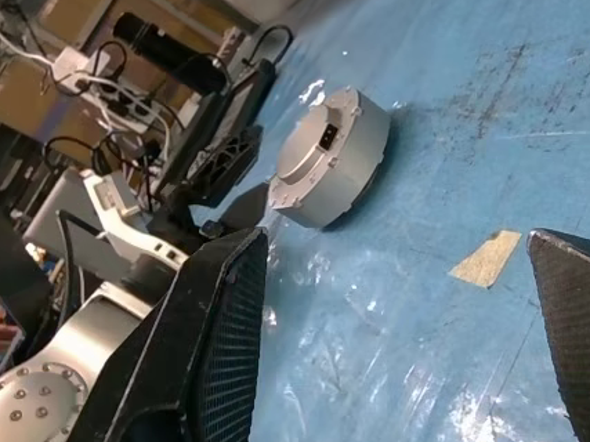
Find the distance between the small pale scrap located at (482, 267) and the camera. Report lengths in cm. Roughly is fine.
Roughly 22 centimeters.
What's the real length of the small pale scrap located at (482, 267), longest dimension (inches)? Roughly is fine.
Roughly 1 inch.
